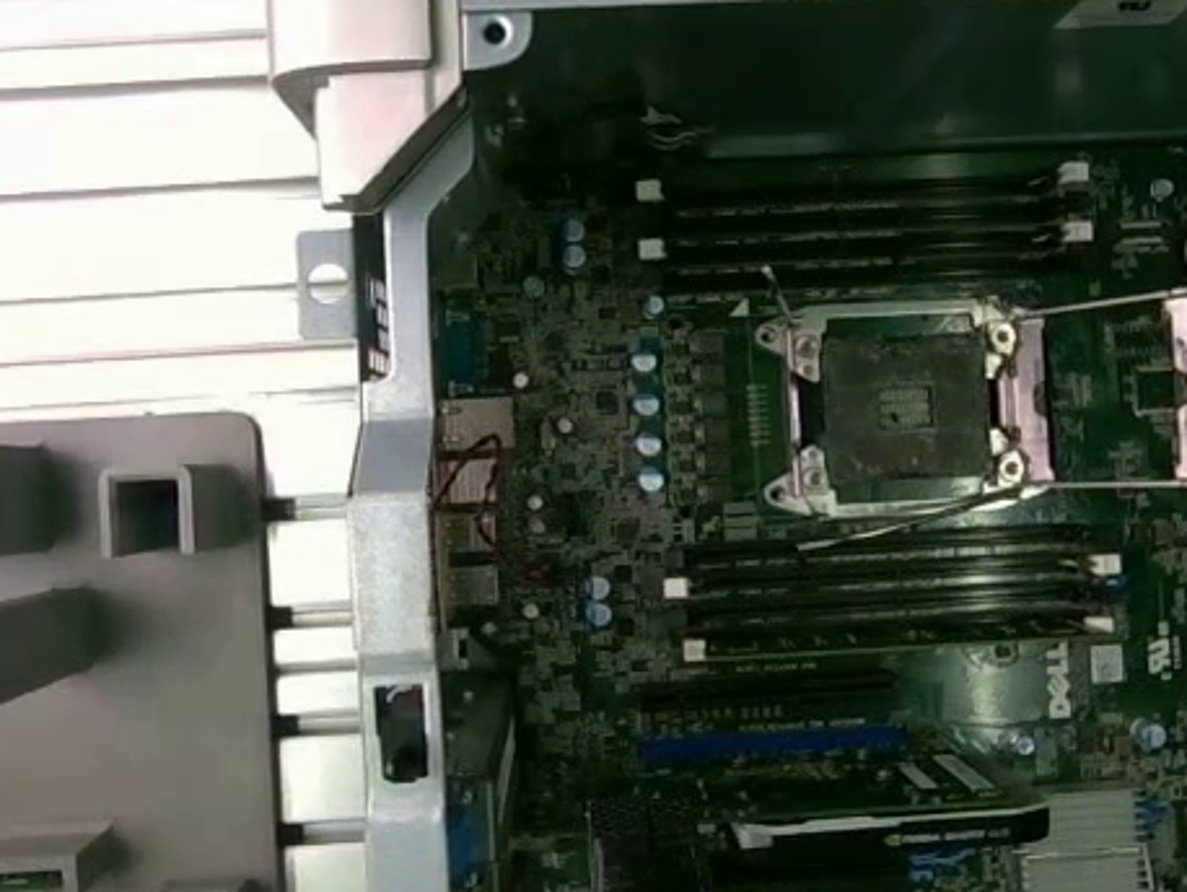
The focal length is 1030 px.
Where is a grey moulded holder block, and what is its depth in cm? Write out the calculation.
Pixel: (180, 506)
Opposite edges: (99, 513), (239, 508)
Span in the image = sqrt((239 - 99)**2 + (513 - 508)**2) = 140 px
Physical span ~ 5.0 cm
Depth = focal length * physical span / span in the image = 1030 * 5.0 / 140 = 36.8 cm
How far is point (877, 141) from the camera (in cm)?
35.3
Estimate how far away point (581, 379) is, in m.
0.362
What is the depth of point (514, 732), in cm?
35.1
